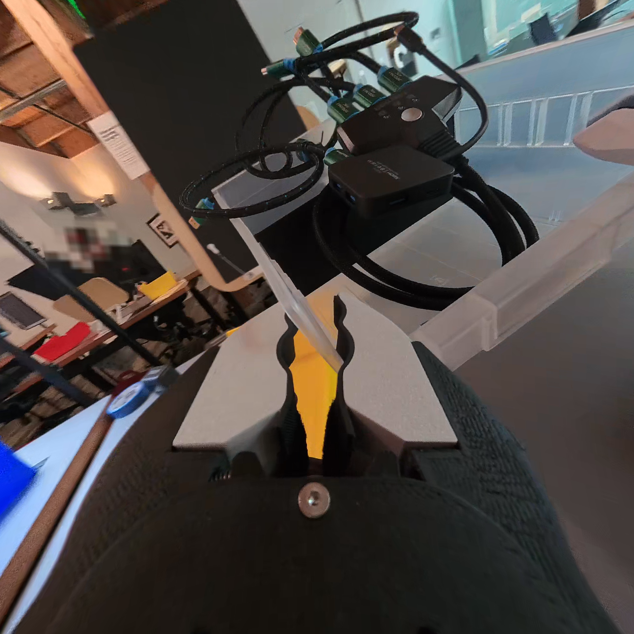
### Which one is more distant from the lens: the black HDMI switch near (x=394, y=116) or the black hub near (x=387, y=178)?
The black HDMI switch.

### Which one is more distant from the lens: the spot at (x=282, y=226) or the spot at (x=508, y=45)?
The spot at (x=508, y=45).

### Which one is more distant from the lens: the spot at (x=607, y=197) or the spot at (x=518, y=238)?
The spot at (x=518, y=238).

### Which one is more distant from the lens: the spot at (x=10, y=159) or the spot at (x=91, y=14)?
The spot at (x=10, y=159).

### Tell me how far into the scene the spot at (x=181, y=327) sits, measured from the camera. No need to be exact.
101 inches.

